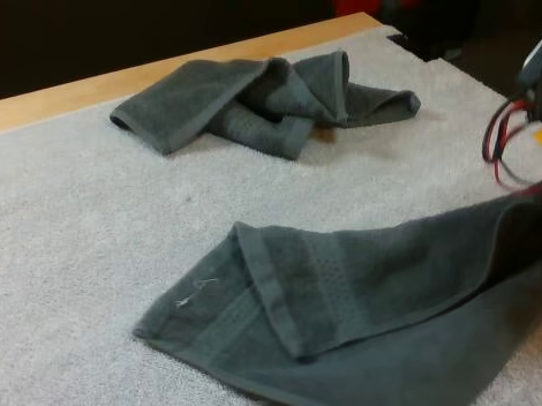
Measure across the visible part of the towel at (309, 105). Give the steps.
True span ~ 28.6 cm
Endpoints: (111, 118), (418, 98)
Span in pixels = sqrt((418 - 111)**2 + (118 - 98)**2) = 308 px
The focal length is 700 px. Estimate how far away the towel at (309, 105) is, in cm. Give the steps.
Depth = focal length * true span / span in pixels = 700 * 28.6 / 308 = 65.0 cm
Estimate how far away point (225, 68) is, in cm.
64.3
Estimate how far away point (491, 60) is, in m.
0.888
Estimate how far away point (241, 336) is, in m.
0.479
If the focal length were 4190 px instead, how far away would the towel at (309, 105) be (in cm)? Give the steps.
Depth = focal length * true span / span in pixels = 4190 * 28.6 / 308 = 389.1 cm
